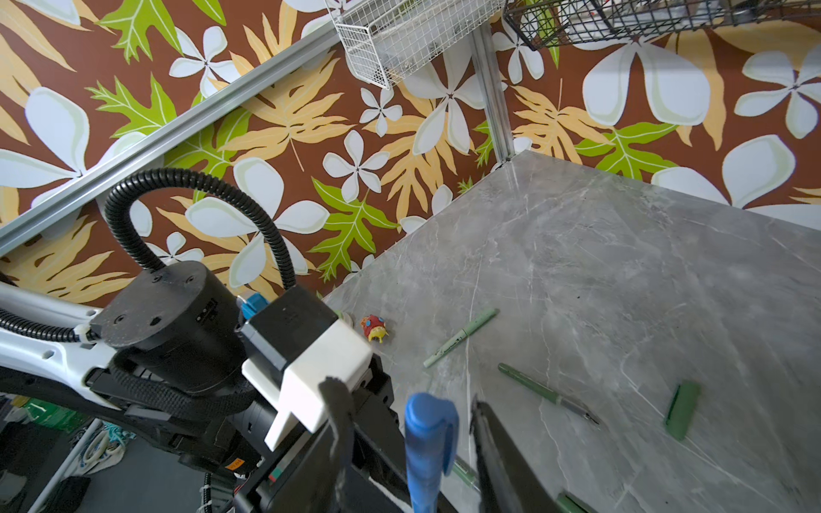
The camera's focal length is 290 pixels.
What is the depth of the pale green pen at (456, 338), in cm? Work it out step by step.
Actual size ≈ 14.0 cm
Opposite edges: (424, 365), (495, 308)
Size in the image = sqrt((495 - 424)^2 + (365 - 308)^2) = 91 px
Distance = focal length * actual size / size in the image = 290 * 14.0 / 91 = 44.6 cm
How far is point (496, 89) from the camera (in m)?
0.688
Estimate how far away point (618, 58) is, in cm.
43.6
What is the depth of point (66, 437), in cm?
66.5
